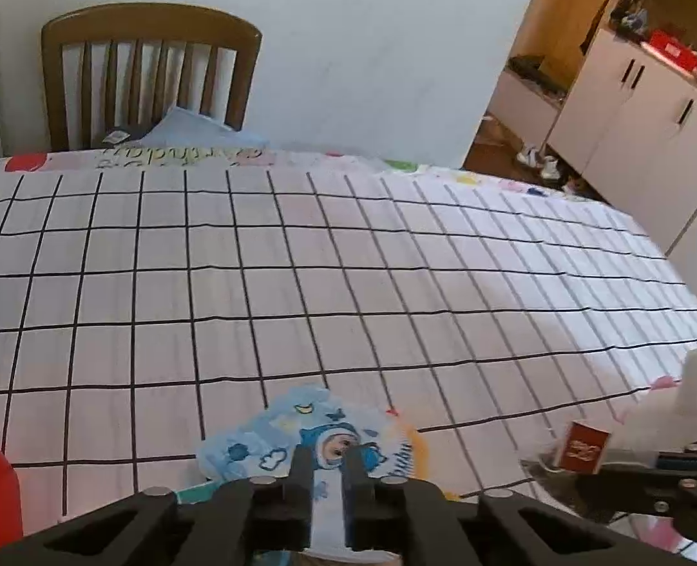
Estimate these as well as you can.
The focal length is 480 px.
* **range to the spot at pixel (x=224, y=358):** 28.3 cm
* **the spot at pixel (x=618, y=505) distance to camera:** 15.9 cm
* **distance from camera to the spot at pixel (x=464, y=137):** 138.0 cm
